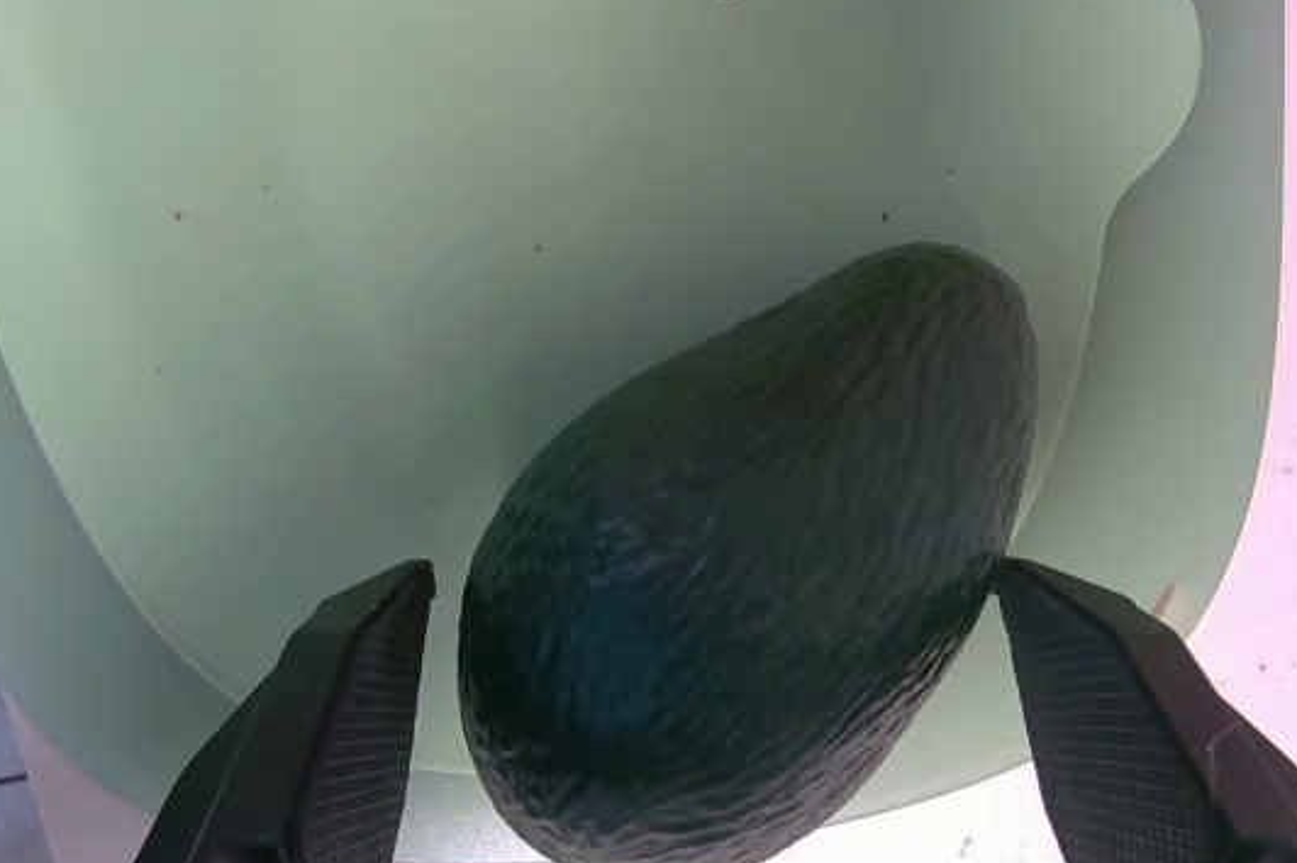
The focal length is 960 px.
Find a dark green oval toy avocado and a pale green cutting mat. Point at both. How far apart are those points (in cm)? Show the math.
Dark green oval toy avocado: pixel (747, 561), depth ≈ 10.1 cm
Pale green cutting mat: pixel (476, 220), depth ≈ 13.6 cm
Difference in the image plane ≈ 5.9 cm
Depth difference = 13.6 - 10.1 = 3.5 cm
Straight-line distance = √(difference in the image plane² + depth difference²) = √(5.9² + 3.5²) = 6.9 cm
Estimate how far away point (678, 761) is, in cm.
10.3
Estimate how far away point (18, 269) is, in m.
0.138
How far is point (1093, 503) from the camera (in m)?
0.141
